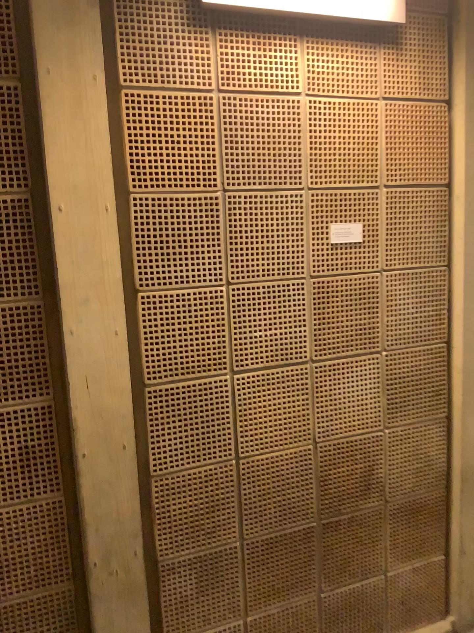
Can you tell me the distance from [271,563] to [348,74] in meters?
1.47

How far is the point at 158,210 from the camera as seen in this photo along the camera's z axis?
136cm

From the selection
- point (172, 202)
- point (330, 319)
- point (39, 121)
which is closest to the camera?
point (39, 121)

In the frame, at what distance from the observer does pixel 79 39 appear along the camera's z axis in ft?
4.00

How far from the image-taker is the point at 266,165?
145 cm

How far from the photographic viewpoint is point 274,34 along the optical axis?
1412 mm

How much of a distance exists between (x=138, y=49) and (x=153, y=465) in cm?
108

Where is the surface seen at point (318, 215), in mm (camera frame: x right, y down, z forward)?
(234, -289, 1526)

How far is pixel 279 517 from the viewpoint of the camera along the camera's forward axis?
160 centimetres

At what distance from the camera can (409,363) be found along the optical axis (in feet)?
5.59

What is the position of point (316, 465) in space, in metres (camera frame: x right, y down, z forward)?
(0.24, 0.46, 1.62)

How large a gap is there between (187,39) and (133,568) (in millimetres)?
1394

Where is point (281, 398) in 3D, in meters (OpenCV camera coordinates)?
(0.13, 0.25, 1.55)

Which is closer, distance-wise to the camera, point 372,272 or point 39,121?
point 39,121

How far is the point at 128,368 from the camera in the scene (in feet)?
4.47

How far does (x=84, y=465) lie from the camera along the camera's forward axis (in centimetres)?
134

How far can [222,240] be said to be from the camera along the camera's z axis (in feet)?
4.70

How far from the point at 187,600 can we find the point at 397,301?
1093 mm

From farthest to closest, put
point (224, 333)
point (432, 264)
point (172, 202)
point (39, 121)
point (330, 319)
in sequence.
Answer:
point (432, 264), point (330, 319), point (224, 333), point (172, 202), point (39, 121)

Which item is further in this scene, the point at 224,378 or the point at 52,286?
the point at 224,378

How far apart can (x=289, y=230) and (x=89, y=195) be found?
558 mm

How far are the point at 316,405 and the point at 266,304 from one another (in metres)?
0.36
